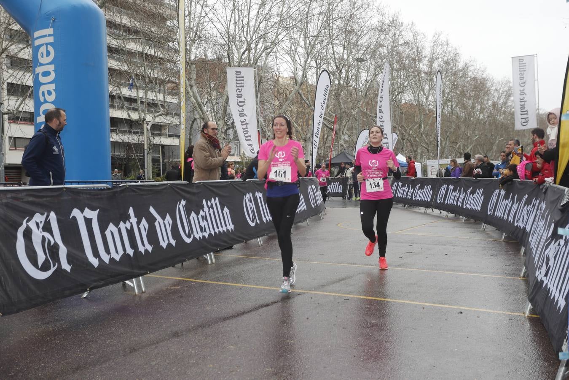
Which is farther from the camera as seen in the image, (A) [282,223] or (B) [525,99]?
(B) [525,99]

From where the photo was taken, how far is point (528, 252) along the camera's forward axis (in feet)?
20.4

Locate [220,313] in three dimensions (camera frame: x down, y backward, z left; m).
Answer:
(1.24, -4.83, 0.65)

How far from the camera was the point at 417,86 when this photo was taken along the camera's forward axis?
52.5 m

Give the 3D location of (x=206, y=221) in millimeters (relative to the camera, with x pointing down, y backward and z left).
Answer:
(493, -7516, 1222)

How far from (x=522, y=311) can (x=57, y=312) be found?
4757mm

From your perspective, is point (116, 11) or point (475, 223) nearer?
point (475, 223)

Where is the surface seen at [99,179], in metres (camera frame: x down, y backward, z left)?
(-0.24, -10.83, 4.19)

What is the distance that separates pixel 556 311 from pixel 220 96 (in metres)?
37.5

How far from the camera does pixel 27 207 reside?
14.6ft

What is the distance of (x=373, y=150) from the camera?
273 inches

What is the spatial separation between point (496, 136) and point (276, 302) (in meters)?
80.4

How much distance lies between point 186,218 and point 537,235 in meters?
4.61

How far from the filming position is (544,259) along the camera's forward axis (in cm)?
457

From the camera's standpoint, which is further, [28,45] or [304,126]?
[304,126]

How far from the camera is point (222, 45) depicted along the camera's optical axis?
28469 mm

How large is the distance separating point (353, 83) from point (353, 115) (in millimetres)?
3829

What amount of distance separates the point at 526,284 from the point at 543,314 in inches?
80.6

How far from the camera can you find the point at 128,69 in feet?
102

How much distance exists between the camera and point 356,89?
43.8 meters

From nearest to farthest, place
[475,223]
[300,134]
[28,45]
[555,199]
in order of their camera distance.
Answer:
[555,199]
[475,223]
[28,45]
[300,134]

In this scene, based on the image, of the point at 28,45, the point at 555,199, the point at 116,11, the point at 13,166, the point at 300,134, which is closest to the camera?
the point at 555,199

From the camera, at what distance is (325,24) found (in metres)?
34.6
